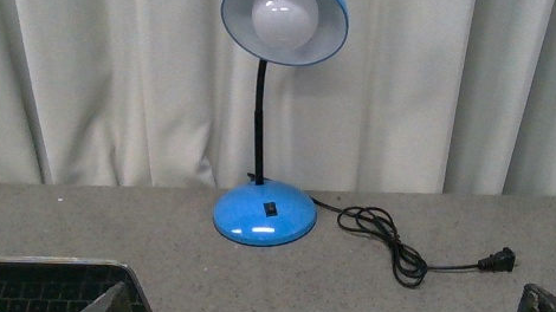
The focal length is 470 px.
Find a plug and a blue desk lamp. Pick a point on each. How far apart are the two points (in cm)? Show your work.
Plug: at (503, 260), depth ≈ 53.3 cm
Blue desk lamp: at (284, 7), depth ≈ 41.3 cm
Difference in the image plane ≈ 34.8 cm
Depth difference = 53.3 − 41.3 = 12.0 cm
Total distance = √(difference in the image plane² + depth difference²) = √(34.8² + 12.0²) = 36.8 cm
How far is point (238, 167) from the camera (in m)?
0.696
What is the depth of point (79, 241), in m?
0.602
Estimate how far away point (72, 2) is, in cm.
59.1
